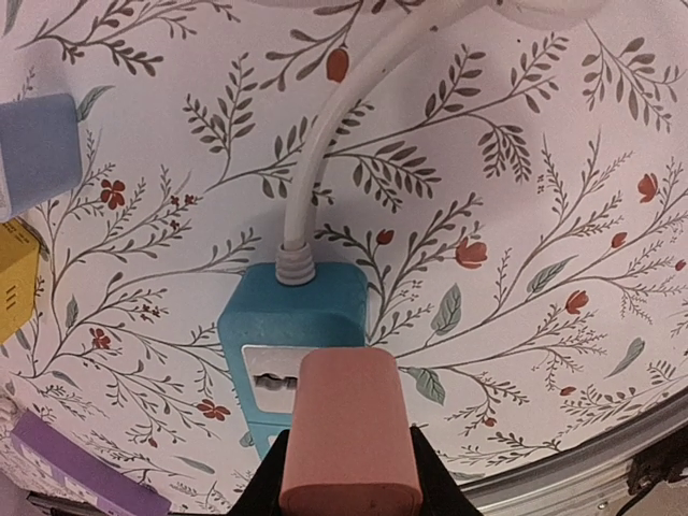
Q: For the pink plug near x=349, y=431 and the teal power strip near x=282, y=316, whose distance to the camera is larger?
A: Comparing the teal power strip near x=282, y=316 and the pink plug near x=349, y=431, the more distant object is the teal power strip.
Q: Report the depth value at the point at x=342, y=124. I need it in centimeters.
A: The distance from the camera to the point at x=342, y=124 is 11.3cm.
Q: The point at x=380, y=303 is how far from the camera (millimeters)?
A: The z-distance from the camera to the point at x=380, y=303 is 141mm.
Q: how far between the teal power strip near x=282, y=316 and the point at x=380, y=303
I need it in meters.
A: The distance from the teal power strip near x=282, y=316 to the point at x=380, y=303 is 0.045m.
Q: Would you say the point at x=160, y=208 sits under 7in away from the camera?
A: yes
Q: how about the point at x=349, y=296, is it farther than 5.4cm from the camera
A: yes
